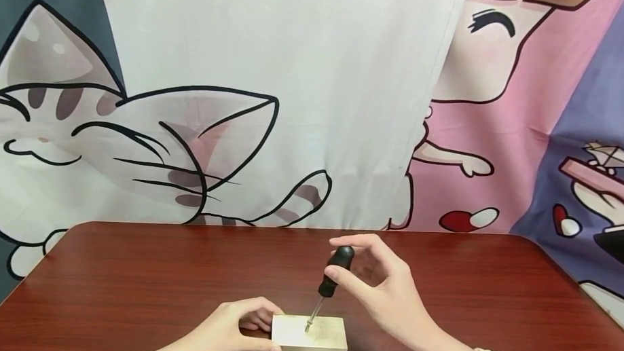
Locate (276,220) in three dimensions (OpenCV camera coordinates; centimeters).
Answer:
(-7.8, 10.8, 67.6)

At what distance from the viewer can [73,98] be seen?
1.554 ft

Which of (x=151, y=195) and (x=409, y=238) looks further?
(x=409, y=238)

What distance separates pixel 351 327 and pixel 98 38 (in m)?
0.607

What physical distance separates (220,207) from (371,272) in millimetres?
362

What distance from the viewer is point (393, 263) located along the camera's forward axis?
0.343 m

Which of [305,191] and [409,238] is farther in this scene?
[409,238]

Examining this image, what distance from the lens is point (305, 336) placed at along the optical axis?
0.417 meters

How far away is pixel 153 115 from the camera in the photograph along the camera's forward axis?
1.659 ft

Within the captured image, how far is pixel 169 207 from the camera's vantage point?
627 millimetres

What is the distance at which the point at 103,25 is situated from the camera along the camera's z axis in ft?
1.402

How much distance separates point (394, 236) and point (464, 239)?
0.471ft

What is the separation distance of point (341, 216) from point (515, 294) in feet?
1.088

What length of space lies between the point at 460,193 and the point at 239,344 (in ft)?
1.701

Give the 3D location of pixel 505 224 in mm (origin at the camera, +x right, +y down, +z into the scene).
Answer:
(402, 116, 726)

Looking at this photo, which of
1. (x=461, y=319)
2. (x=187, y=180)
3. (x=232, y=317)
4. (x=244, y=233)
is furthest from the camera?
(x=244, y=233)

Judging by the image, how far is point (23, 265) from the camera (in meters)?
0.489

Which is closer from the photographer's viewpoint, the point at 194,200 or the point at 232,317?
the point at 232,317

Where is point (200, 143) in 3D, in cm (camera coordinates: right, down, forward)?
(-19.7, -6.2, 54.1)

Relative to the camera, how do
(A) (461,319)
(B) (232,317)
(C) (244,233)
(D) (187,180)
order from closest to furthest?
(B) (232,317) → (A) (461,319) → (D) (187,180) → (C) (244,233)

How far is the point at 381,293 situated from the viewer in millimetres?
334

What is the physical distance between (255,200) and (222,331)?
297 millimetres

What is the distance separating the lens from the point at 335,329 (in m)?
0.435
